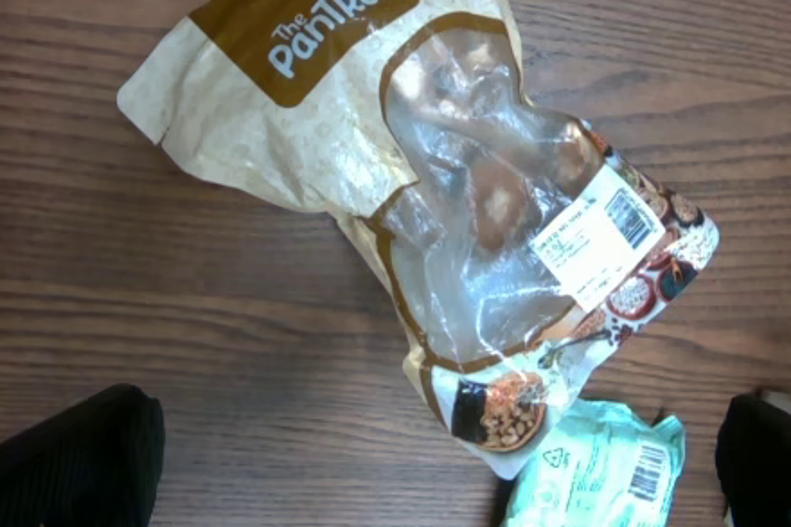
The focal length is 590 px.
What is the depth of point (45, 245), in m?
0.233
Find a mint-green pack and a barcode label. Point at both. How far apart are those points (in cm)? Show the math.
Mint-green pack: pixel (603, 470), depth ≈ 25.9 cm
Barcode label: pixel (651, 463), depth ≈ 26.4 cm
Difference in the image plane ≈ 2.4 cm
Depth difference = 26.4 − 25.9 = 0.5 cm
Straight-line distance = √(difference in the image plane² + depth difference²) = √(2.4² + 0.5²) = 2.5 cm
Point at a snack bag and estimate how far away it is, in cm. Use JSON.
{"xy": [322, 94], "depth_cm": 20.0}
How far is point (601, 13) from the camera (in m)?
0.266
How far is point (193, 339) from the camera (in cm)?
24.6
